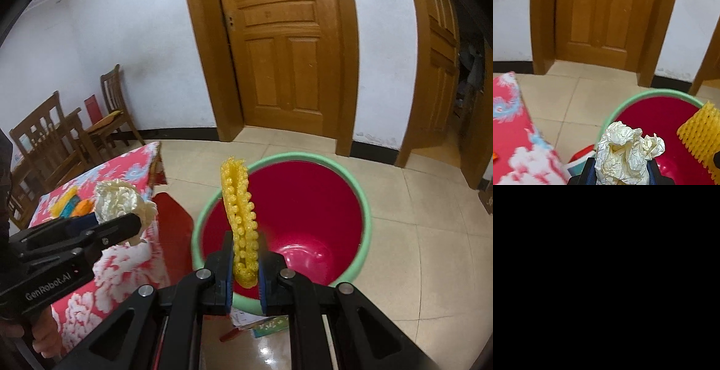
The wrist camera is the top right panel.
The red flowered cloth seen at [500, 148] appears at a camera distance of 19.7 cm.
The red flowered cloth seen at [500, 148] and the spot at [684, 139] are 24.9 cm apart.
The spot at [652, 81] sits 131.2 cm from the camera.
The offset in depth of the spot at [606, 82] relative to the spot at [684, 139] is 118.2 cm.
The camera is separated from the spot at [647, 182] by 9.6 cm.
The spot at [612, 165] lies at roughly 10.3 cm from the camera.
The spot at [590, 83] is at a depth of 131.0 cm.
From the lens, the spot at [572, 87] is about 125.1 cm away.
